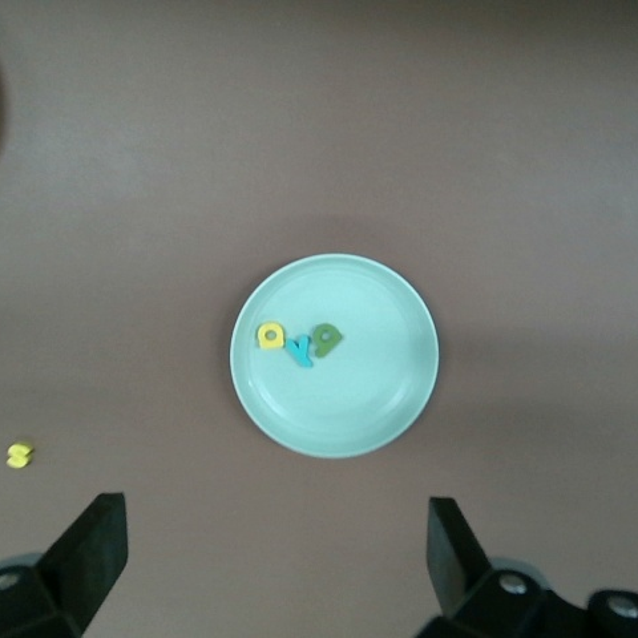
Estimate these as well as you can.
How far must I push the gripper forward so the fingertips line up with the round pale mint-green plate near (336, 408)? (Unit: centimeters)
=> 35.3 cm
Left or right: where is the round pale mint-green plate near (336, 408) relative to the jaws?
=> right
